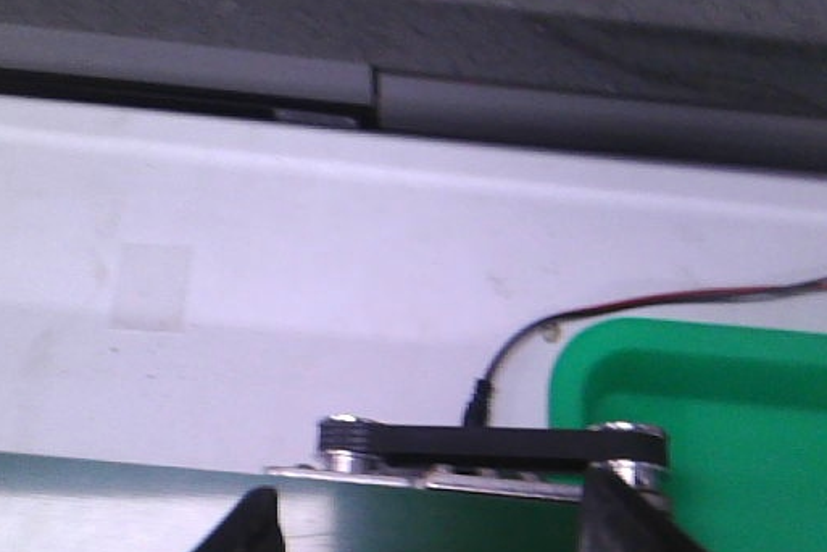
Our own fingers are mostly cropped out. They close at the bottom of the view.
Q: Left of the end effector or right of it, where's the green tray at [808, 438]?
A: right
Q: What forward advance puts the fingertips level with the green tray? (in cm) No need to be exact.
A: 20 cm
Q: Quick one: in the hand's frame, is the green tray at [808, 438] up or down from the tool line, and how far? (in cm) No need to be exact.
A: down: 9 cm
